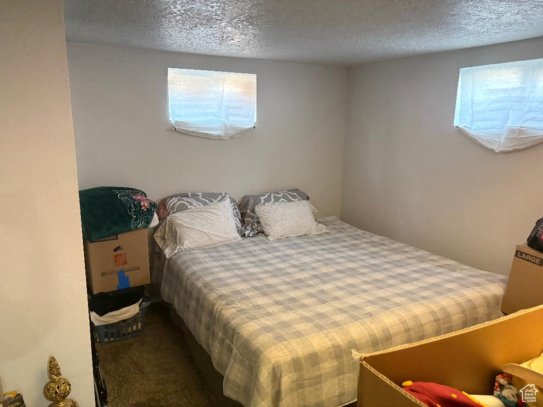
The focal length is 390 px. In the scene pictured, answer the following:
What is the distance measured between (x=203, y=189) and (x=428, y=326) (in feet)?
7.11

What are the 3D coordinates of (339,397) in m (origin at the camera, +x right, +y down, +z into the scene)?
(0.31, 0.90, 1.82)

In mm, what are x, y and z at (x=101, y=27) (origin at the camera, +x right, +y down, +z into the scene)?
(-993, -1027, 2299)

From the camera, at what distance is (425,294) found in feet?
7.46

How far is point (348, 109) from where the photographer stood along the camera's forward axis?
13.3 feet

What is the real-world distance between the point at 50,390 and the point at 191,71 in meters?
2.62

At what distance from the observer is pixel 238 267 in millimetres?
2703

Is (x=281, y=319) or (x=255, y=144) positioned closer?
(x=281, y=319)

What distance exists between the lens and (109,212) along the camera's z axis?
2.61 meters

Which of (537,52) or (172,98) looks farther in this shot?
(172,98)

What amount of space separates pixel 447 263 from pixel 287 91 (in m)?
2.07

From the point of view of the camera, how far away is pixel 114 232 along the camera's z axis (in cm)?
255

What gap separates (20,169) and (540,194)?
279cm

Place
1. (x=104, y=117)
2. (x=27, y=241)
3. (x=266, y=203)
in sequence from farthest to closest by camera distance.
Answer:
1. (x=266, y=203)
2. (x=104, y=117)
3. (x=27, y=241)

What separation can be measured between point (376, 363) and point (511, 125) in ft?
7.57

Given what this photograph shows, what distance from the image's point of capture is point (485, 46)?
2.73 metres

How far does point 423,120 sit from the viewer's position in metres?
3.24

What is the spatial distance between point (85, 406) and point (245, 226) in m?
2.13

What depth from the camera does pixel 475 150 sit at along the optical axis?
9.37ft

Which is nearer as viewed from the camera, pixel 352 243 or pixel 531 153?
pixel 531 153

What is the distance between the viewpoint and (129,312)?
2.76m

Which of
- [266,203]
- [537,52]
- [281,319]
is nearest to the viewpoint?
[281,319]

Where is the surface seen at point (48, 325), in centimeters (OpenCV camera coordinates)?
(-75, 41, 133)
